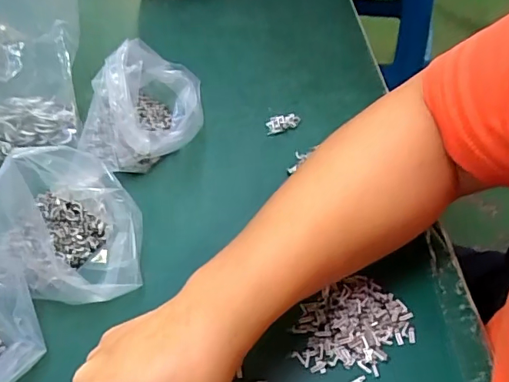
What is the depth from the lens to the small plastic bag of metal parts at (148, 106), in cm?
40.8
